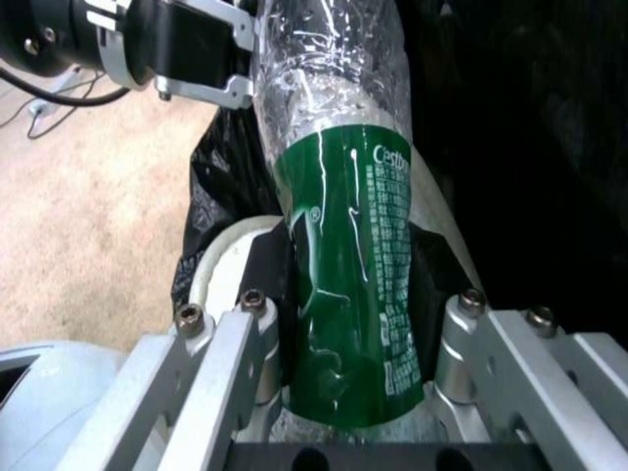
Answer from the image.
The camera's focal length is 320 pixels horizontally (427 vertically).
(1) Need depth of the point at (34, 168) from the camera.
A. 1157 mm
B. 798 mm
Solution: A
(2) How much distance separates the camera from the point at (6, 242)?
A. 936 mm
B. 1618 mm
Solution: A
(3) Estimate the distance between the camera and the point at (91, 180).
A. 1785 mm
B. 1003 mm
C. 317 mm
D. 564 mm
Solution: B
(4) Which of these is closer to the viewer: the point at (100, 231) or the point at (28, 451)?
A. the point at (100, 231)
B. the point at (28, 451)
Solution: B
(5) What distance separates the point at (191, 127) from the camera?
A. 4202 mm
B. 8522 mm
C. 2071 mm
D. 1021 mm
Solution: D
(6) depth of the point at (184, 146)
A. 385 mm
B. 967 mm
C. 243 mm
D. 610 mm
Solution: B
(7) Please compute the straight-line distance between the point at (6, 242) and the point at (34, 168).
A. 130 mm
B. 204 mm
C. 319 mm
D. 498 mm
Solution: C
